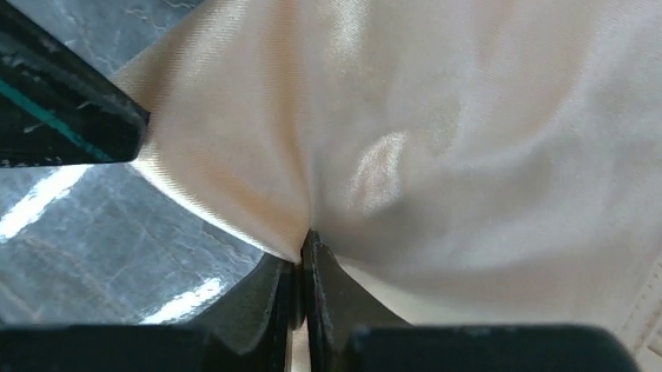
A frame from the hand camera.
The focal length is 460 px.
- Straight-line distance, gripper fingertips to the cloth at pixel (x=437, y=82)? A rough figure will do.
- 6 cm
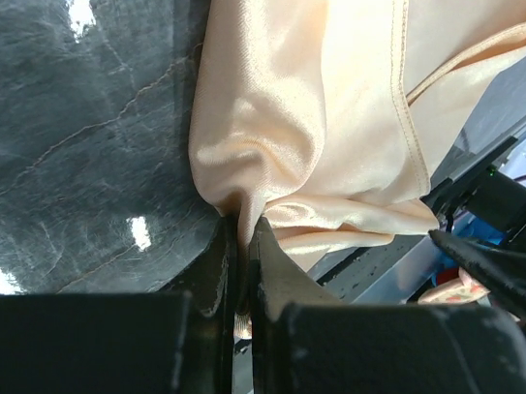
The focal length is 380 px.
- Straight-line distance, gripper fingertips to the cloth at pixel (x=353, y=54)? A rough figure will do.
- 8 cm
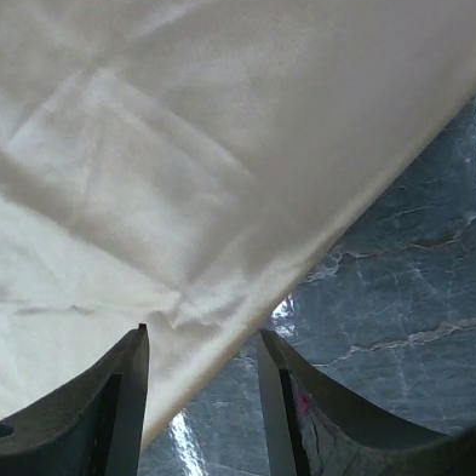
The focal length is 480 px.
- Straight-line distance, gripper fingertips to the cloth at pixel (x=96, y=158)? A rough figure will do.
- 10 cm
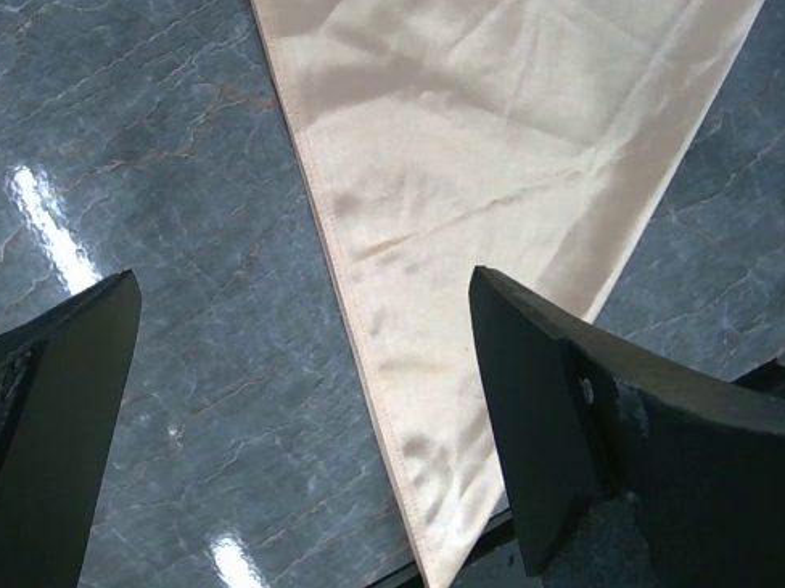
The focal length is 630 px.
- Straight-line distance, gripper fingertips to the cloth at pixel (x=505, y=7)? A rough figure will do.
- 25 cm
